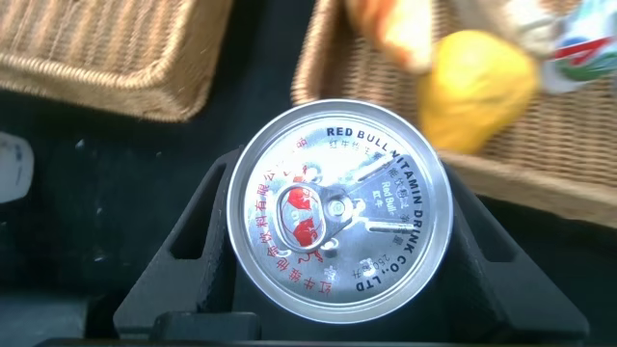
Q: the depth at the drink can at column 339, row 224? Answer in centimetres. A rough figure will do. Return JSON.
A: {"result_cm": 9}
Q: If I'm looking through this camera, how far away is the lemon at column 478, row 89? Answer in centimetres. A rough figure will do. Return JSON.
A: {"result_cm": 18}
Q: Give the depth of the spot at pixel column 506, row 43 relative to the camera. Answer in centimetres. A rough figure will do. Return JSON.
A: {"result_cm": 19}
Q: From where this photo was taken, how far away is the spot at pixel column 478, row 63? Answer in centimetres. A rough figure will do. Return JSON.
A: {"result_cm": 18}
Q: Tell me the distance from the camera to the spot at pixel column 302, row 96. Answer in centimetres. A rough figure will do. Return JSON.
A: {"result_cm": 18}
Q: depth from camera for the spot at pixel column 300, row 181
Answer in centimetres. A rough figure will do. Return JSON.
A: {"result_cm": 9}
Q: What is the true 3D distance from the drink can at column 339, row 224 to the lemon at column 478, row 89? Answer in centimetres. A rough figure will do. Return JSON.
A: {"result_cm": 14}
